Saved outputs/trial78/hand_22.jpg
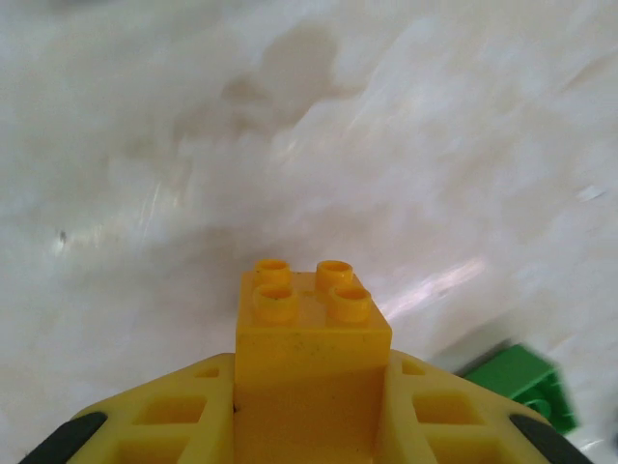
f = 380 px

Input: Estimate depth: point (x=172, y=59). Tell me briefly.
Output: About 11.5 cm.
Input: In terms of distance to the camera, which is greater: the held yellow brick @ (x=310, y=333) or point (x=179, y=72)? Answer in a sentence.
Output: That's point (x=179, y=72).
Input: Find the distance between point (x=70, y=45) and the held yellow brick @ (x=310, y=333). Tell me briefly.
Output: Roughly 10.7 cm.
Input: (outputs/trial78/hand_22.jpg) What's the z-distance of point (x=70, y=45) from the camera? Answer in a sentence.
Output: It's roughly 10.9 cm from the lens.
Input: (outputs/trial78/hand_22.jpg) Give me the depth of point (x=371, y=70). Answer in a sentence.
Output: The camera is 12.7 cm from point (x=371, y=70).
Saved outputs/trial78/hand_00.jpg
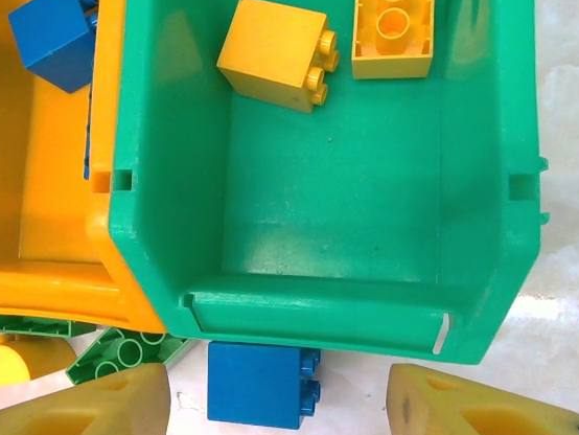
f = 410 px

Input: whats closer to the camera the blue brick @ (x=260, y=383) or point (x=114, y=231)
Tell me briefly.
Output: Looks like point (x=114, y=231).
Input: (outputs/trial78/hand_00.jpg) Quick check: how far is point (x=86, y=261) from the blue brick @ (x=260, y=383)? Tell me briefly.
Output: approx 11.8 cm
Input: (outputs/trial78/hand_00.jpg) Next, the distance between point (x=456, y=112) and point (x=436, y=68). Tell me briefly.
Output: Straight line: 4.0 cm.
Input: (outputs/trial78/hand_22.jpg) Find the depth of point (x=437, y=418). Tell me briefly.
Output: Close to 7.1 cm.
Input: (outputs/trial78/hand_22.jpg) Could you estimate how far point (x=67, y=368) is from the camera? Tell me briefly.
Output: 12.6 cm from the camera.
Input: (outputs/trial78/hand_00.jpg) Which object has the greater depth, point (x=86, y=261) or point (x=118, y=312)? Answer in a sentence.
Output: Point (x=86, y=261) is more distant.
